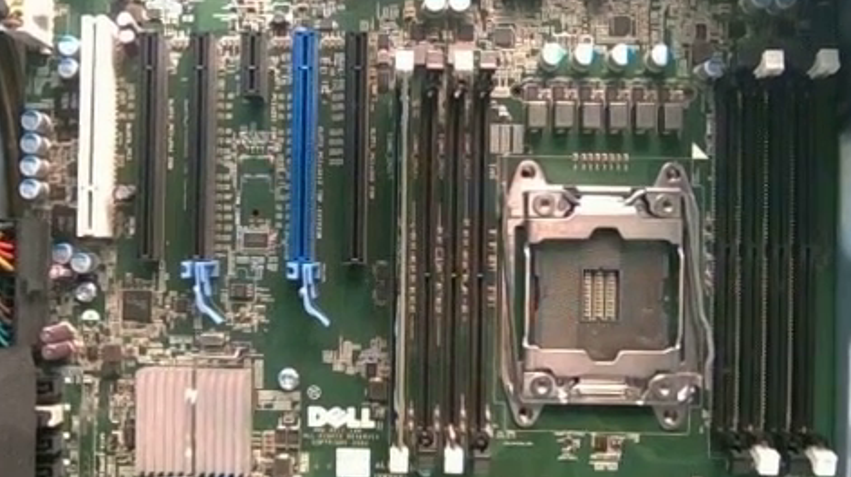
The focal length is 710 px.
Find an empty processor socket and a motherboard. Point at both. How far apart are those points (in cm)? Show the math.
Empty processor socket: at (604, 284), depth ≈ 27.7 cm
Motherboard: at (226, 44), depth ≈ 28.6 cm
Difference across the image ≈ 17.7 cm
Depth difference = 28.6 - 27.7 = 0.9 cm
Straight-line distance = √(difference across the image² + depth difference²) = √(17.7² + 0.9²) = 17.7 cm
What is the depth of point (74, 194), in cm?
28.8
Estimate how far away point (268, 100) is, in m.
0.285
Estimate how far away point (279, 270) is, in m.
0.284
